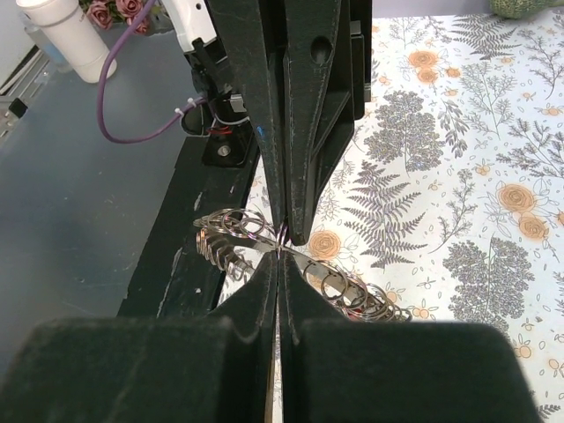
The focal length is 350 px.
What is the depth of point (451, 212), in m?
0.42
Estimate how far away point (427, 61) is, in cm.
55.4
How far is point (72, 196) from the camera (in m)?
0.54
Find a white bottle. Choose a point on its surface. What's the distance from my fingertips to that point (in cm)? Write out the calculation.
Where the fingertips would meet: pixel (279, 260), depth ≈ 14.9 cm
White bottle: pixel (62, 19), depth ≈ 57.4 cm
Ahead = object depth - fingertip depth = 57.4 - 14.9 = 42.5 cm
Right of the fingertips ≈ -36.8 cm
Down from the fingertips ≈ -34.7 cm
Total distance = √(ahead² + right² + down²) = √(42.5² + (-36.8)² + (-34.7)²) = 66.1 cm
